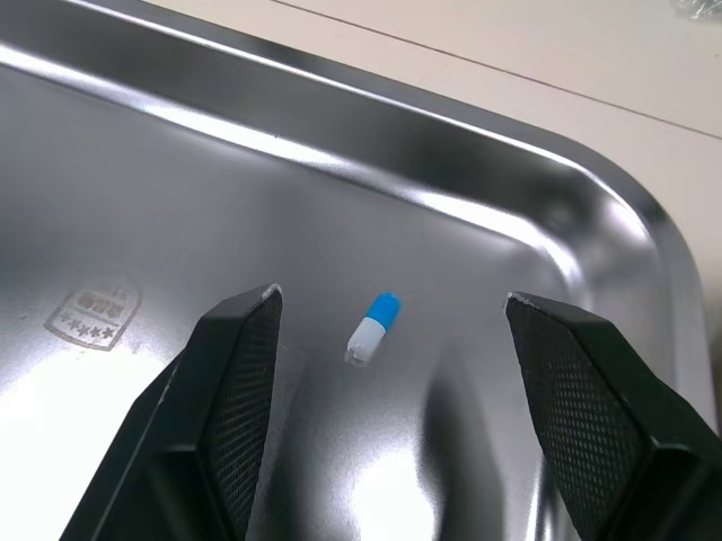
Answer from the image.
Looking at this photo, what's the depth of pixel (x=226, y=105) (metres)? Around 0.152 m.
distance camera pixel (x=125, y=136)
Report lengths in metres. Around 0.152 m.
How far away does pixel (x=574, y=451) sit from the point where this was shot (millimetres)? Around 71 mm.
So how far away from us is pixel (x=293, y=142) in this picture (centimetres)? Around 15.3 cm.
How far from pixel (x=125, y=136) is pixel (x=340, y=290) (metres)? Around 0.095 m.
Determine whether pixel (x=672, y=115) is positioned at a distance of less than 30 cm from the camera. Yes.
